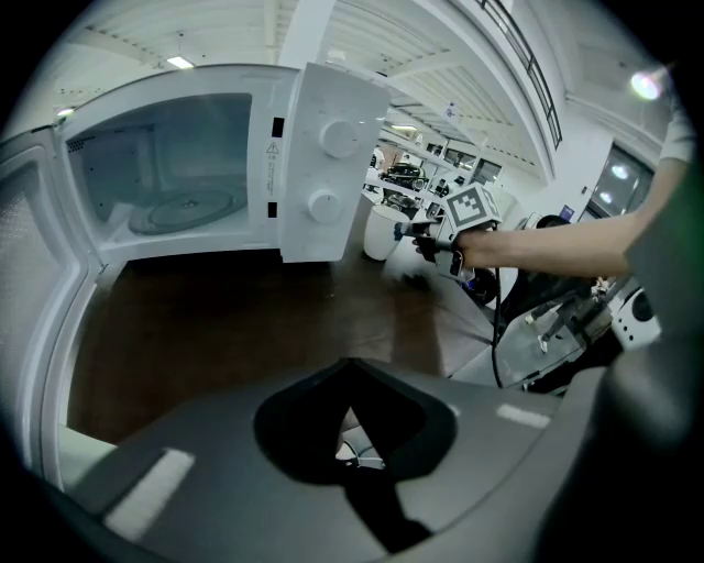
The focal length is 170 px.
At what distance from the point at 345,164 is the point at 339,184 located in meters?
0.023

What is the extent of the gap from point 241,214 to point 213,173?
9.57 inches

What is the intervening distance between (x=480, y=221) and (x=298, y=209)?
0.249m

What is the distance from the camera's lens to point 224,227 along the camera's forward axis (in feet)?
0.650

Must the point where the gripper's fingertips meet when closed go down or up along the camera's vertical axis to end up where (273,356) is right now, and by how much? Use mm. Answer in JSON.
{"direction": "down", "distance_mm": 22}

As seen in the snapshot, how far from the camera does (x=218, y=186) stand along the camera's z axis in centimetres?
30.1

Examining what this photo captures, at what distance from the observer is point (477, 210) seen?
19.6cm

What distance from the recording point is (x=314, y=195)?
0.559ft

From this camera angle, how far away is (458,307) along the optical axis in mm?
290

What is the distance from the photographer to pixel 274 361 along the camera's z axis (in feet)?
0.480

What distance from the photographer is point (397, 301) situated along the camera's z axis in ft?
0.839

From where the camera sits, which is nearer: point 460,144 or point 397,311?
point 397,311

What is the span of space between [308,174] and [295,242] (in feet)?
0.290

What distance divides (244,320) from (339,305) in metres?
0.117

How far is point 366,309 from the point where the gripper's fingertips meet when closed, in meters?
0.119

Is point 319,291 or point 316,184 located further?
point 319,291

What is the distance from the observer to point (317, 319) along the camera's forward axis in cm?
19.6

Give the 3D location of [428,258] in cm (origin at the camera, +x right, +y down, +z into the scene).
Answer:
(17.4, -5.0, 34.5)

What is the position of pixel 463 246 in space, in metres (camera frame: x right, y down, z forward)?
(0.192, -0.059, 0.245)

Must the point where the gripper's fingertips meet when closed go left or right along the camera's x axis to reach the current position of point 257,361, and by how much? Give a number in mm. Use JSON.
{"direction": "left", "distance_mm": 97}

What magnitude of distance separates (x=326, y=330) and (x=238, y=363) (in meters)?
0.099

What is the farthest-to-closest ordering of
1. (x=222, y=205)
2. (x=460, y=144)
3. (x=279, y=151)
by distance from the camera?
(x=460, y=144) > (x=222, y=205) > (x=279, y=151)

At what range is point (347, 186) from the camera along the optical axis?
0.583ft

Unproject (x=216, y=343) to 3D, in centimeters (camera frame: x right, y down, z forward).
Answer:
(-13.5, 6.3, 13.7)

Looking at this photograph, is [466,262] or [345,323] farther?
[466,262]

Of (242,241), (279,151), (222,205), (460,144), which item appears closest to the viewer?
(279,151)

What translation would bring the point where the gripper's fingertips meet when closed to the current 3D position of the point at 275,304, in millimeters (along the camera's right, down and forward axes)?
(-99, -26, 83)
